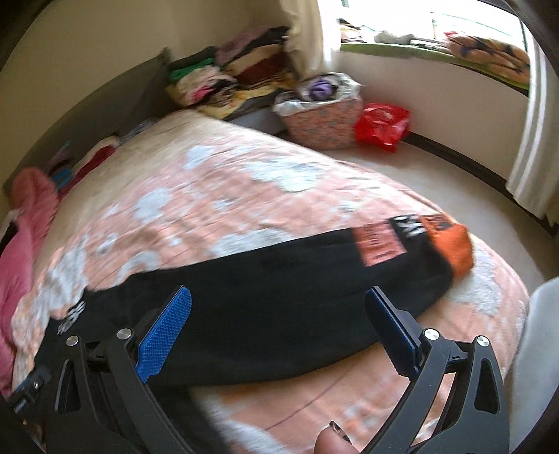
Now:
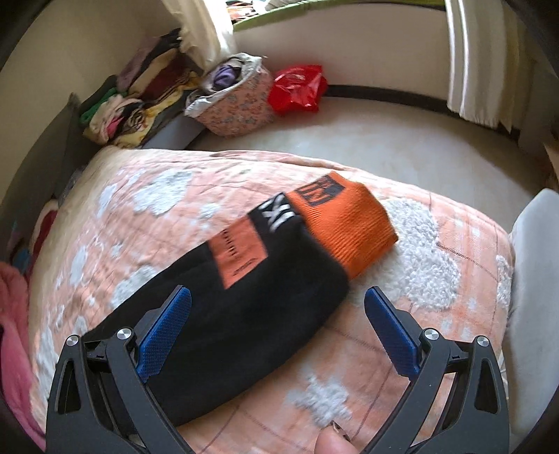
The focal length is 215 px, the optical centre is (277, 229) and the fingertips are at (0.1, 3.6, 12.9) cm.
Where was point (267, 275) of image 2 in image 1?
[401, 264]
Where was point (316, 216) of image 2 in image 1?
[437, 236]
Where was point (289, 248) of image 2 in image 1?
[421, 250]
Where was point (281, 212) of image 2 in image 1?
[416, 226]
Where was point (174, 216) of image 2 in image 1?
[310, 198]
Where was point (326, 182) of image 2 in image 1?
[439, 218]
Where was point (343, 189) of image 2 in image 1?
[452, 226]
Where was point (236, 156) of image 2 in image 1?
[363, 173]
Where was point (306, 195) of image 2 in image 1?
[430, 221]
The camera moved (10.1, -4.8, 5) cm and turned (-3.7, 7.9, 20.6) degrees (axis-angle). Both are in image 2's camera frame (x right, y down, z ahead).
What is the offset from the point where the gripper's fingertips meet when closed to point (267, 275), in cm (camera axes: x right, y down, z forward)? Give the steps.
Same point in image 1: (401, 264)
Lens distortion: too large to triangulate
Estimated depth ≈ 13.6 cm
Right of the camera = (x - centre x) × depth / focal length = (267 - 277) × 13.6 / 215 = -0.6 cm
Down from the camera = (y - centre y) × depth / focal length = (275 - 229) × 13.6 / 215 = 2.9 cm
Offset = (right, down, depth) - fingertips = (-0.6, 2.9, 13.6) - (0.1, 3.6, 12.9) = (-0.7, -0.7, 0.7) cm
Between the fingers? maybe
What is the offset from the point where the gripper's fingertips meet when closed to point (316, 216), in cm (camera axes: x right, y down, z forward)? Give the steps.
Same point in image 1: (437, 236)
Lens distortion: too large to triangulate
Estimated depth ≈ 13.7 cm
Right of the camera = (x - centre x) × depth / focal length = (316 - 277) × 13.7 / 215 = 2.5 cm
Down from the camera = (y - centre y) × depth / focal length = (216 - 229) × 13.7 / 215 = -0.8 cm
Offset = (right, down, depth) - fingertips = (2.5, -0.8, 13.7) - (0.1, 3.6, 12.9) = (2.4, -4.4, 0.8) cm
Between the fingers? no
